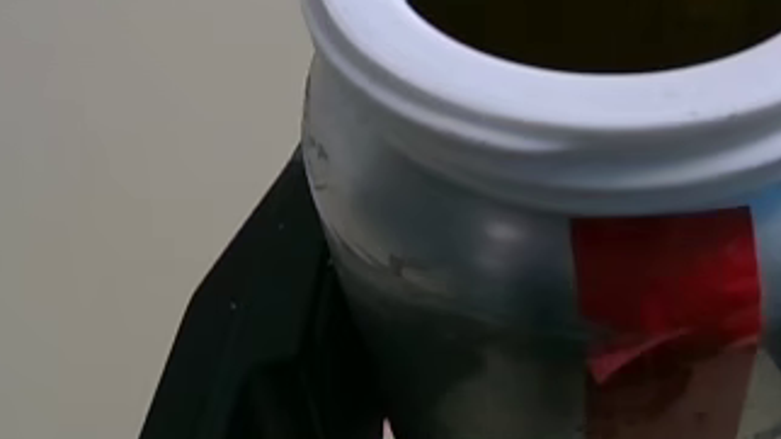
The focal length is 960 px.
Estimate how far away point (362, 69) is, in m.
0.070
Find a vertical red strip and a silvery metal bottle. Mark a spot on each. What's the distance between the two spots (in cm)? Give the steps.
Vertical red strip: at (665, 282), depth ≈ 6.8 cm
Silvery metal bottle: at (612, 180), depth ≈ 6.5 cm
Gap across the image ≈ 0.9 cm
Depth gap = 6.8 − 6.5 = 0.3 cm
Straight-line distance = √(gap across the image² + depth gap²) = √(0.9² + 0.3²) = 0.9 cm
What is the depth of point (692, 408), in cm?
7.6
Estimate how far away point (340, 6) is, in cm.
7.3
